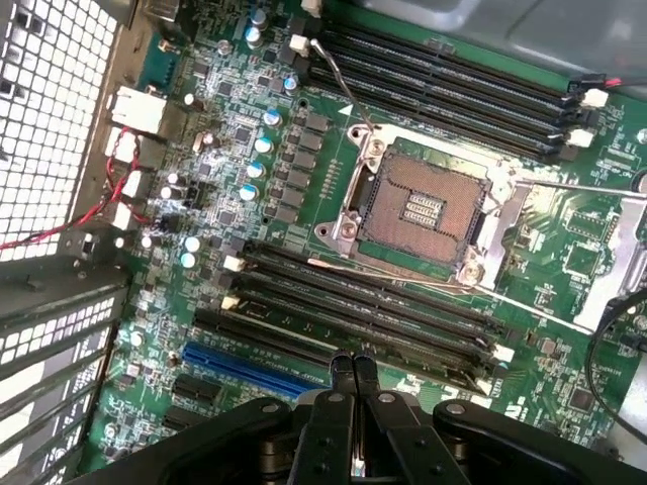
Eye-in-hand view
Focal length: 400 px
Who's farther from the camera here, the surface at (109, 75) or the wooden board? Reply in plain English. This image doesn't seem to have a wooden board in it.
Find the empty processor socket and give the pixel. (426, 207)
